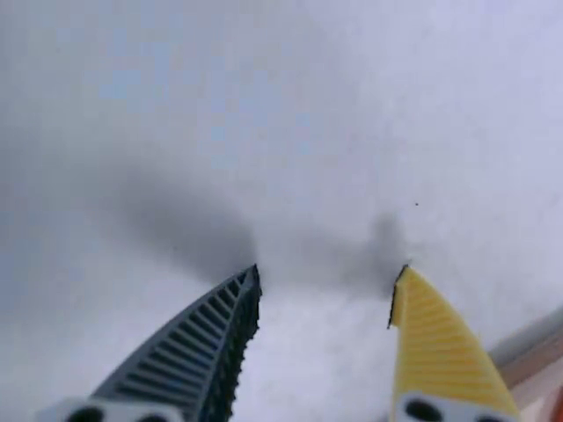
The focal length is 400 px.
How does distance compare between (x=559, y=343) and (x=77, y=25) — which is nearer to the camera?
(x=77, y=25)

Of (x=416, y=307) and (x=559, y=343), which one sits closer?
(x=416, y=307)

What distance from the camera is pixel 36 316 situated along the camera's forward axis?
0.114m

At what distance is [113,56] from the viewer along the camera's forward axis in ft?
0.329

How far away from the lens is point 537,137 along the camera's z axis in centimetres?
11.5

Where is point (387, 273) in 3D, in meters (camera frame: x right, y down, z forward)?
(0.032, 0.019, 0.121)

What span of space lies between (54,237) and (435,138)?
0.109 meters

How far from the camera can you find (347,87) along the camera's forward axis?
0.351 ft

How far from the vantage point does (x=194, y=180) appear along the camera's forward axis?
4.30 inches

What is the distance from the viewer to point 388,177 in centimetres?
11.4

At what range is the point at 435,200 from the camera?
11.7cm

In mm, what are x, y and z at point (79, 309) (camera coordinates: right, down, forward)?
(-58, 29, 115)

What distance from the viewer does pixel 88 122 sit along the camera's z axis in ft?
0.340

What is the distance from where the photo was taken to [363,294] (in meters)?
0.122

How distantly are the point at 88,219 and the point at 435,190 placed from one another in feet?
0.322

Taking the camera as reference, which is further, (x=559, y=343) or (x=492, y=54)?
(x=559, y=343)

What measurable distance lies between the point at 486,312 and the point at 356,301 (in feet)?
0.140

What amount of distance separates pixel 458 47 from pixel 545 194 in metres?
0.052

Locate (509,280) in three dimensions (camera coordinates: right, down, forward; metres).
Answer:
(0.072, 0.022, 0.125)

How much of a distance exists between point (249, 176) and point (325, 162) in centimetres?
2.2

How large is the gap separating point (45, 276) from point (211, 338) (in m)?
0.054
